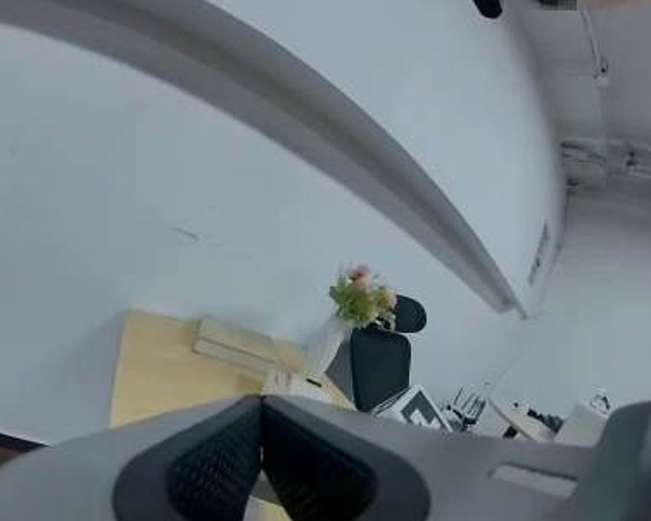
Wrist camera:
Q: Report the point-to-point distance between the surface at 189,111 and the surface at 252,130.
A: 183 millimetres
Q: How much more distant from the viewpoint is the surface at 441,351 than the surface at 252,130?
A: 1147 millimetres
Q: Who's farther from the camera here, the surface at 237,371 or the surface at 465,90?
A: The surface at 465,90
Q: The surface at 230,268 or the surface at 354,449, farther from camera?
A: The surface at 230,268
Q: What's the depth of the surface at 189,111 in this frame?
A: 555 millimetres
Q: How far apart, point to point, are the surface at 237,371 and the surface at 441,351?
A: 1663 millimetres
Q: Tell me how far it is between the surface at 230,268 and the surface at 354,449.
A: 736 millimetres
